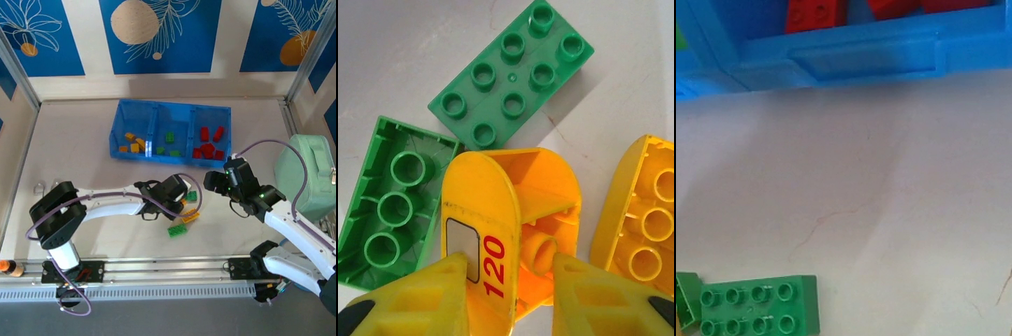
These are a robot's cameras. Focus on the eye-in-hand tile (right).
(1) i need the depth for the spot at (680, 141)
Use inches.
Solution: 11.6 in
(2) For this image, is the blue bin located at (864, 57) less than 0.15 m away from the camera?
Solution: no
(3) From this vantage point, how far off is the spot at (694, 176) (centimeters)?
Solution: 28.2 cm
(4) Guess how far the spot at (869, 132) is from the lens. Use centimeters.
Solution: 24.7 cm
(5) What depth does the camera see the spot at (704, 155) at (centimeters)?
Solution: 28.4 cm
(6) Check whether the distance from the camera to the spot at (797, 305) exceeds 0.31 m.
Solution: no
